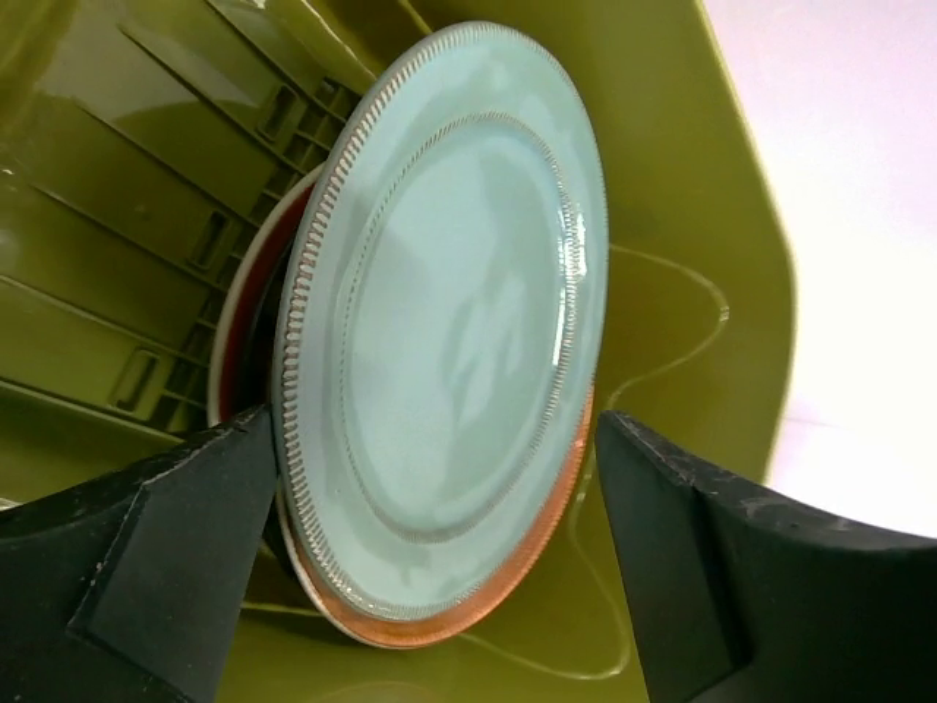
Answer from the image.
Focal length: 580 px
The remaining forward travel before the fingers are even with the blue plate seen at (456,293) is 0.072 metres.
